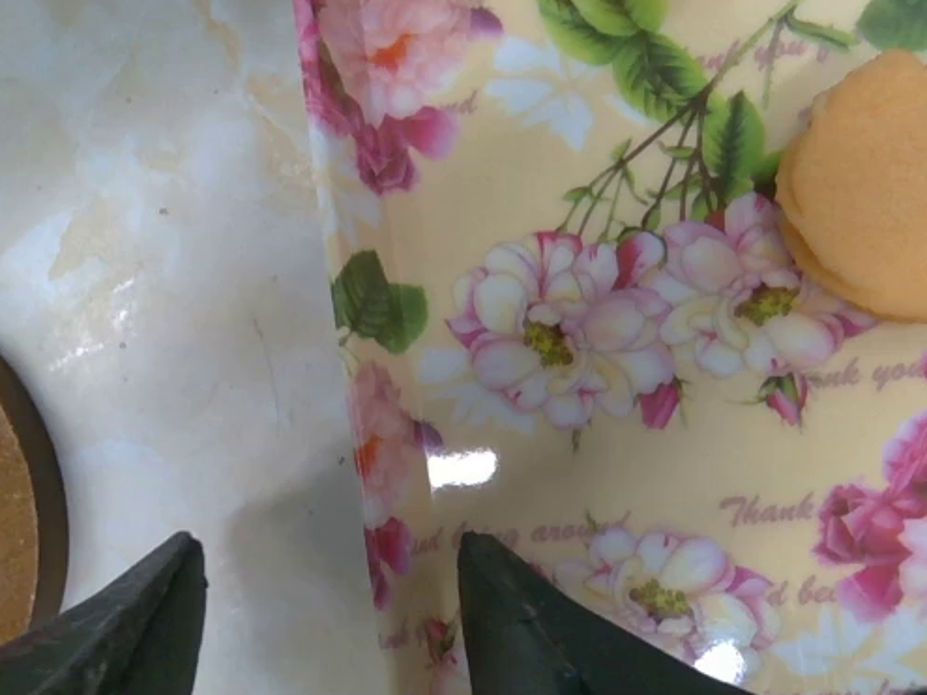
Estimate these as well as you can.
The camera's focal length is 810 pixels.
[request] If this picture were projected onto a screen, which side would the orange pastry be on for the audience in front: left or right?
[reply] right
[request] Hit the orange pastry sideways toward the nearest side edge of the frame. Which way is that, right or left?
[reply] right
